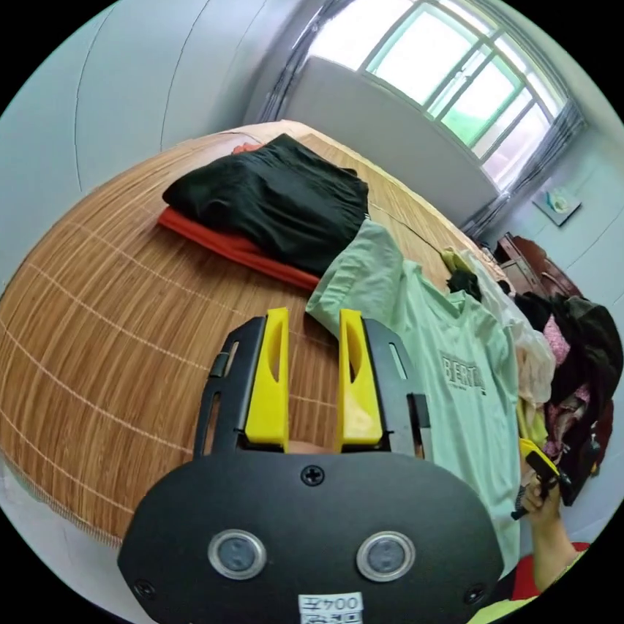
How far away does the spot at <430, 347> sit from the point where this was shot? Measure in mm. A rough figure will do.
354 millimeters.
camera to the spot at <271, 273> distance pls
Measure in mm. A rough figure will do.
262 millimeters.
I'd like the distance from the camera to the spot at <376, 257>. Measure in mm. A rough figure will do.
282 millimeters.
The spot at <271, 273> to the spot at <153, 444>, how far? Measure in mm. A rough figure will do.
228 millimeters.
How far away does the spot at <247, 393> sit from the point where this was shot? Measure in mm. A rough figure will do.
73 millimeters.
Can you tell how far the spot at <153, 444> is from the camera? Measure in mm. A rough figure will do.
114 millimeters.
